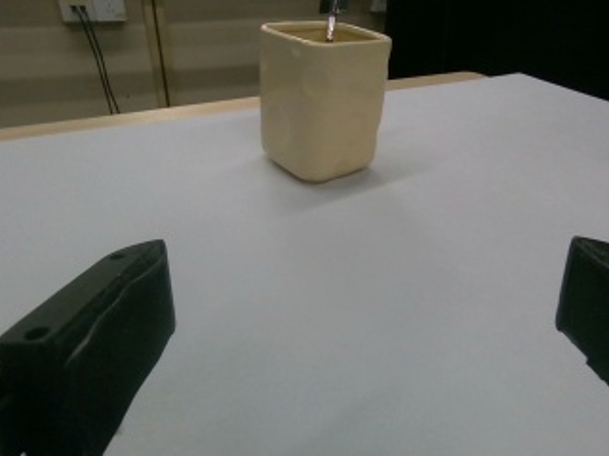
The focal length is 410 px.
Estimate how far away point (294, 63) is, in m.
0.29
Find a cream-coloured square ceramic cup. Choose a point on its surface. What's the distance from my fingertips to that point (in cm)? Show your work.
Where the fingertips would meet: at (359, 255), depth ≈ 11.4 cm
Cream-coloured square ceramic cup: at (322, 78), depth ≈ 28.3 cm
Ahead = object depth - fingertip depth = 28.3 - 11.4 = 16.9 cm
Right of the fingertips ≈ -1.1 cm
Down from the fingertips ≈ -11.0 cm
Total distance = √(ahead² + right² + down²) = √(16.9² + (-1.1)² + (-11.0)²) = 20.2 cm
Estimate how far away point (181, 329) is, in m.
0.21
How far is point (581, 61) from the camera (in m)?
1.05
